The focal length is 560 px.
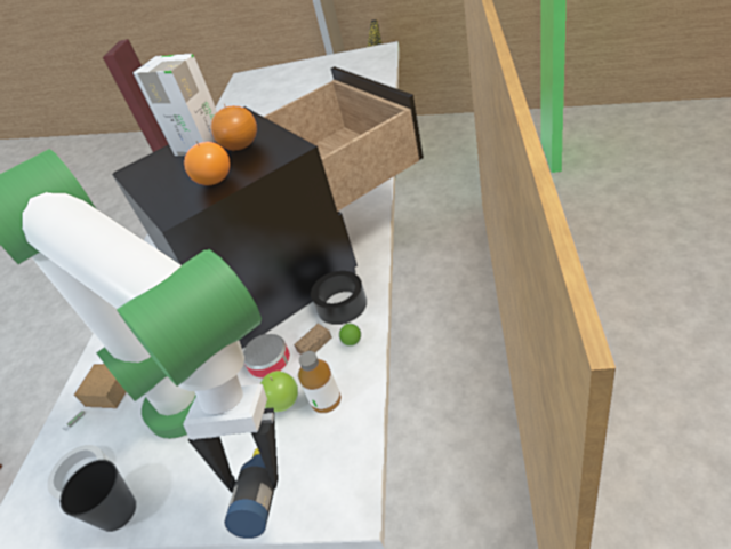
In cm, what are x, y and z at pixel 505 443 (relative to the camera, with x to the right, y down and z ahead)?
(43.5, 52.4, 173.5)

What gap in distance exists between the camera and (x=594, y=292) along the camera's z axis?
2.099 meters

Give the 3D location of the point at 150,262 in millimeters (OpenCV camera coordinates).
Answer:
(-231, -13, 598)

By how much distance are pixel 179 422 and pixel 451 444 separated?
3.423 ft

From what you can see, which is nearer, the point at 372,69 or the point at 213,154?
the point at 213,154

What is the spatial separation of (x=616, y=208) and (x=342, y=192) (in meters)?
1.744

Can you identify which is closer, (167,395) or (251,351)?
(167,395)

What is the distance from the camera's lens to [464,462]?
1717 millimetres

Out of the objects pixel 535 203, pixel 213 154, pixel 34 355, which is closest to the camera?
pixel 535 203

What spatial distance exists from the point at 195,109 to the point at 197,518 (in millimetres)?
692

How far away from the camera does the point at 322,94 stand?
50.14 inches

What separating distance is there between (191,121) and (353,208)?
479mm

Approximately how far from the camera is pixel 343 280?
1.140 m

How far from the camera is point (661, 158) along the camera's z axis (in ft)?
8.520

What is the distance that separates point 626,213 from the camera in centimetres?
237.7

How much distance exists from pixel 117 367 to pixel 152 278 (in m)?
0.354

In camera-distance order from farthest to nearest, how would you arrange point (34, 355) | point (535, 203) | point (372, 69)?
point (34, 355) → point (372, 69) → point (535, 203)

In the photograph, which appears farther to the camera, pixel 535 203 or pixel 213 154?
pixel 213 154

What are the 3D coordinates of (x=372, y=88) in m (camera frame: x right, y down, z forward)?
(0.016, -0.388, 1.166)

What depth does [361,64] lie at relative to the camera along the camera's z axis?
6.657 feet

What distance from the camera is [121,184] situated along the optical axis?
3.439 feet

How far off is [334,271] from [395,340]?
1025 millimetres

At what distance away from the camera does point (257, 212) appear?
0.982 metres
